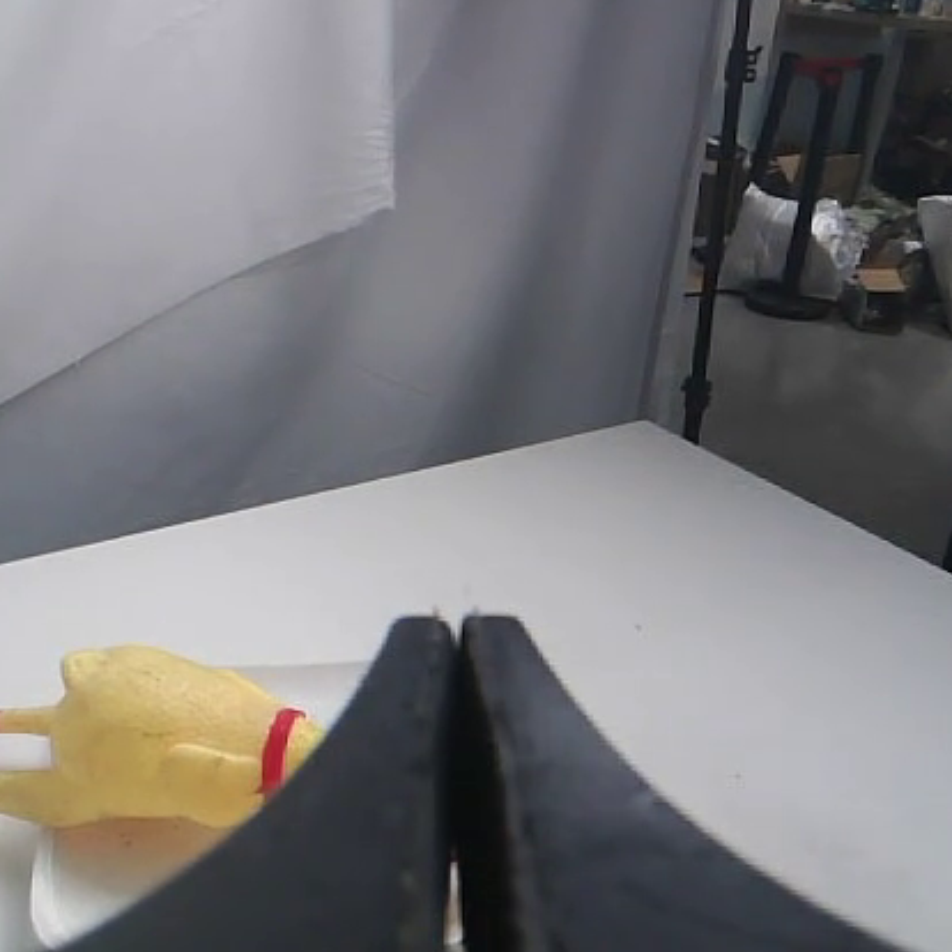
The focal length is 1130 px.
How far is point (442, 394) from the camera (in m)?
1.320
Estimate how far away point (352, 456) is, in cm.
128.3
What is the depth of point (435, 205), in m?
1.205
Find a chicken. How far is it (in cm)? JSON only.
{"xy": [157, 734], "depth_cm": 55.6}
